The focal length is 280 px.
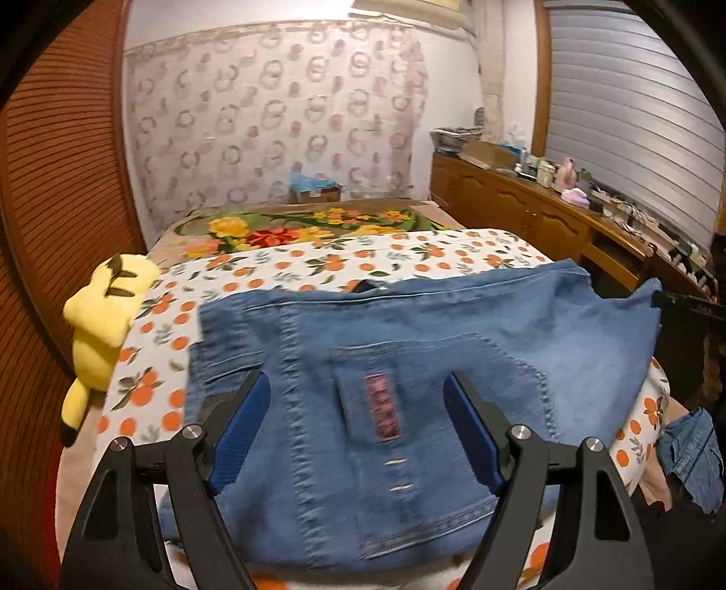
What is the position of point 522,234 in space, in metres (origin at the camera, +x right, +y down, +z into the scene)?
(0.979, -0.414, 1.403)

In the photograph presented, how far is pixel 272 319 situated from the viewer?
8.48 inches

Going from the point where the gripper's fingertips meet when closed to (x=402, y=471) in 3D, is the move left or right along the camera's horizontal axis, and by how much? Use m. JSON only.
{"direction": "right", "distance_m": 0.029}

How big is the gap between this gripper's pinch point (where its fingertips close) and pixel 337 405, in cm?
5.5

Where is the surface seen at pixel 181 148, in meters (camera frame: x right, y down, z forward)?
(-1.226, -1.112, 1.477)

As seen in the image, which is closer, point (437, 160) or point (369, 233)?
point (369, 233)

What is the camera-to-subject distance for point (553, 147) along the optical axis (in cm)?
133.9

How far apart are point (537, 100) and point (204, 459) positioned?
228.6 centimetres

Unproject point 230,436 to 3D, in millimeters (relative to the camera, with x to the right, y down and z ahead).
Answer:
(-37, 39, 72)

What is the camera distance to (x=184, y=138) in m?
1.444

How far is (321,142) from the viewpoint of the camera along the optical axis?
178.9cm

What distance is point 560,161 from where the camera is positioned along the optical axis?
1.324 m

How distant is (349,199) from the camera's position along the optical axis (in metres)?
2.088

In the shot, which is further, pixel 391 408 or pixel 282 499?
pixel 391 408

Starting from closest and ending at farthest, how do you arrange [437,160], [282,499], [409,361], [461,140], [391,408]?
1. [282,499]
2. [391,408]
3. [409,361]
4. [461,140]
5. [437,160]

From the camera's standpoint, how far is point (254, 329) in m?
0.209

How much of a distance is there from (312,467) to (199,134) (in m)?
2.124

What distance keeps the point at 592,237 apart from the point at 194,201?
2.489m

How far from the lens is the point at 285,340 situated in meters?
0.207

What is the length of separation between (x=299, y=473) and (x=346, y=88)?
2.189m

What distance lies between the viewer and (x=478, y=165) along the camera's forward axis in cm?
162.1

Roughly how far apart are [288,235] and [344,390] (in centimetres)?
102.6

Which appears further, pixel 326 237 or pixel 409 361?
pixel 326 237

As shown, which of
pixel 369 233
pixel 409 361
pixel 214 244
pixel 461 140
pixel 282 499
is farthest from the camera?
pixel 461 140

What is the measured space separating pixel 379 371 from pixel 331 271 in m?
0.191

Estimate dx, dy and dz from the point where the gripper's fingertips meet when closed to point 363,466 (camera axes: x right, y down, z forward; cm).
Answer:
(0.5, 6.1, 1.8)

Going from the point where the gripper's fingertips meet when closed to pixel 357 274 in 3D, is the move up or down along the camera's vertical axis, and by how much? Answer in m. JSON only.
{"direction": "up", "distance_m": 0.074}
